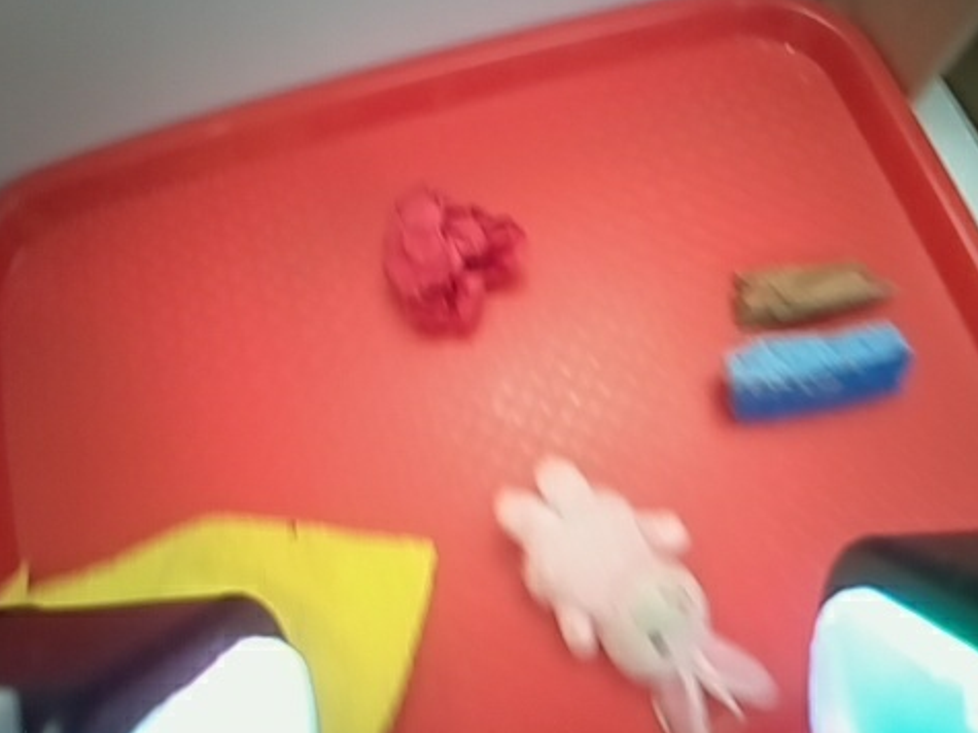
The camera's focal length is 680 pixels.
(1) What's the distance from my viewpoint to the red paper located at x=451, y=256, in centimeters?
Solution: roughly 27.4 cm
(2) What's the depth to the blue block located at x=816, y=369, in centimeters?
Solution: roughly 26.7 cm
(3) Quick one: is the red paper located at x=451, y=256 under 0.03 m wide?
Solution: no
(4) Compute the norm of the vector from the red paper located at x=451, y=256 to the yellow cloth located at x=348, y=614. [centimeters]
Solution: roughly 14.3 cm
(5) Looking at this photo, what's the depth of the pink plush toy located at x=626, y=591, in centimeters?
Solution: roughly 24.1 cm
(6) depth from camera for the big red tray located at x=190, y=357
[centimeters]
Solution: roughly 27.7 cm
